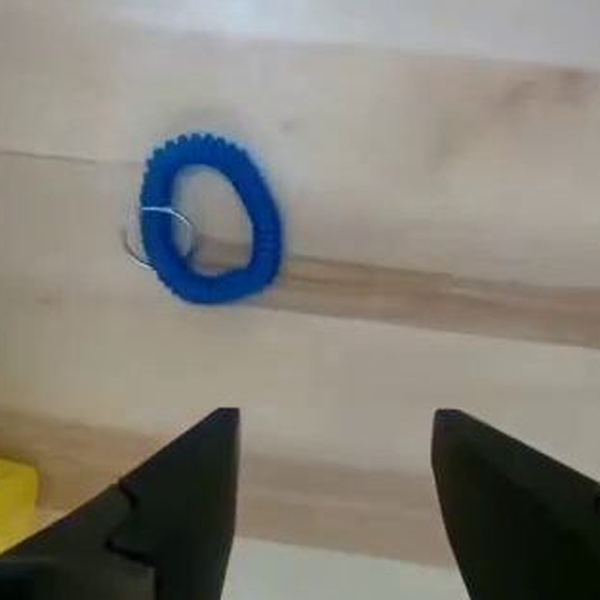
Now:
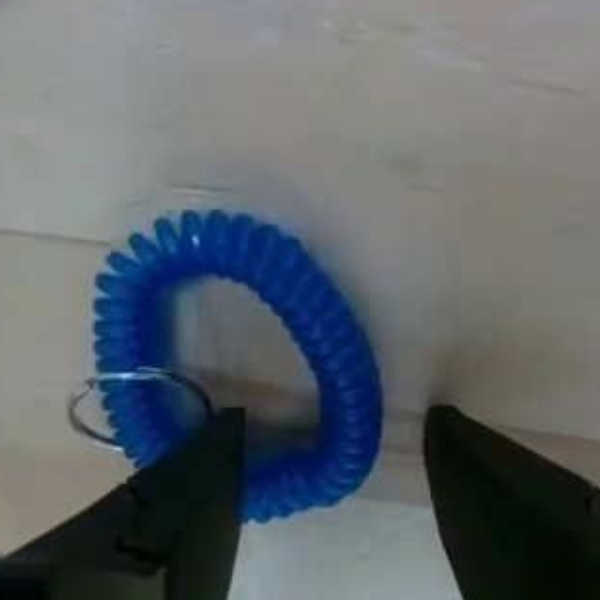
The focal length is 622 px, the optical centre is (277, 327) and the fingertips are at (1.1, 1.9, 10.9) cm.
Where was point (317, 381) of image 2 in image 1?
[251, 223]
